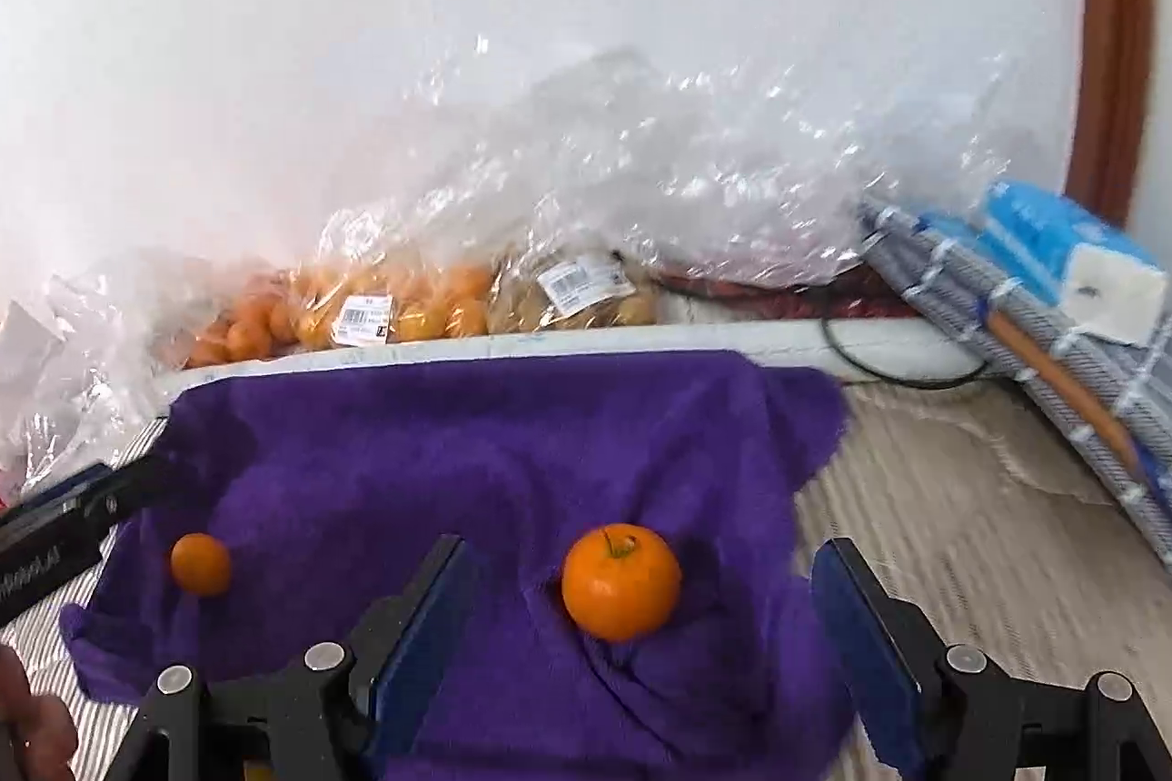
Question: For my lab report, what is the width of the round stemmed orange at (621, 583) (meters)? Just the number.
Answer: 0.043

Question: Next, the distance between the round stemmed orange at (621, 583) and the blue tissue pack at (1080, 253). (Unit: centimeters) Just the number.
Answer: 30.7

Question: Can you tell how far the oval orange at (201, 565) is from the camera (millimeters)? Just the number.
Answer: 196

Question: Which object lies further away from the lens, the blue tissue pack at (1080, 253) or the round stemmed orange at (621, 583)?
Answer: blue tissue pack

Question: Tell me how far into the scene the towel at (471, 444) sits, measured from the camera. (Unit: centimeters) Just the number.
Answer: 27.9

